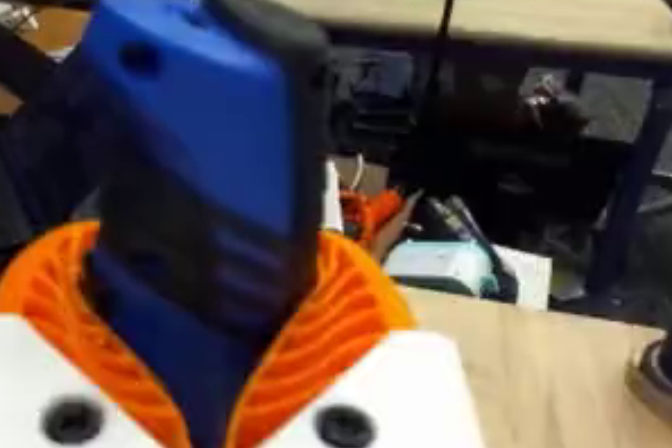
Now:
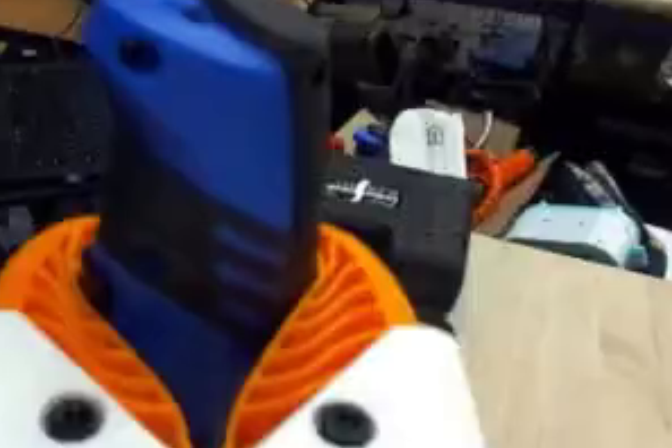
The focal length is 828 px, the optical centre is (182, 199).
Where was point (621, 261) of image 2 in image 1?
[475, 290]
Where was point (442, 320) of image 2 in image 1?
hidden
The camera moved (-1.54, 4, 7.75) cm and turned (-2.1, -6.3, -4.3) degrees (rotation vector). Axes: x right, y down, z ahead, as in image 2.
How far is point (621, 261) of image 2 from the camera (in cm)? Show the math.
In image 1: (475, 290)
Lens distortion: small
Corrected for the turn = (475, 290) rotated by (2.1, 6.3, 4.3) degrees = (574, 289)
Shift in x = 574 - 621 = -47 px
Pixels from centre = 574 - 182 = 392 px
Depth = (focal length · move right - pixels from centre · move ahead) / shift = (828 · (-1.54) - 392 · 7.75) / (-47) = (-1275.12 - 3038) / (-47) = -4313.12 / (-47) = 91.8 cm
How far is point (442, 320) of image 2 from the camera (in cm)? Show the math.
In image 1: hidden, so can't triangulate
Depth ≈ 77.2 cm
